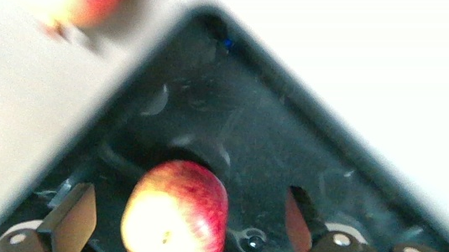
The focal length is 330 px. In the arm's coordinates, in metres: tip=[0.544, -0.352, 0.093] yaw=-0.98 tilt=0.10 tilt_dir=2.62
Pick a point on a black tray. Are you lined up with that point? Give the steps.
Black tray: at (209, 101)
Where the gripper would land: (208, 143)
Offset right in the picture ~ 0.002 m
Offset up in the picture ~ 0.034 m
Picture right, in the arm's axes = (cos(yaw), sin(yaw)) = (cos(-0.98), sin(-0.98)) = (0.557, -0.830)
Picture up, in the arm's axes = (-sin(yaw), cos(yaw)) = (0.830, 0.557)
Move = offset right * picture right + offset up * picture up = 0.002 * (0.557, -0.830) + 0.034 * (0.830, 0.557) = (0.029, 0.017) m
New position = tip + move = (0.544, -0.352) + (0.029, 0.017) = (0.573, -0.335) m
Length of the move = sqrt(0.029**2 + 0.017**2) = 0.034 m
Lined up (within 0.02 m)? 0.034 >= 0.02, so no
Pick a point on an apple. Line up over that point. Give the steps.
Apple: at (173, 223)
Where the gripper would land: (208, 143)
Offset right in the picture ~ -0.014 m
Offset up in the picture ~ -0.027 m
Picture right, in the arm's axes = (cos(yaw), sin(yaw)) = (cos(-0.98), sin(-0.98)) = (0.557, -0.830)
Picture up, in the arm's axes = (-sin(yaw), cos(yaw)) = (0.830, 0.557)
Move = offset right * picture right + offset up * picture up = -0.014 * (0.557, -0.830) + (-0.027) * (0.830, 0.557) = (-0.030, -0.003) m
New position = tip + move = (0.544, -0.352) + (-0.030, -0.003) = (0.514, -0.355) m
Length of the move = sqrt((-0.030)**2 + (-0.003)**2) = 0.030 m
Lined up before the move (within 0.02 m)? 0.030 >= 0.02, so no
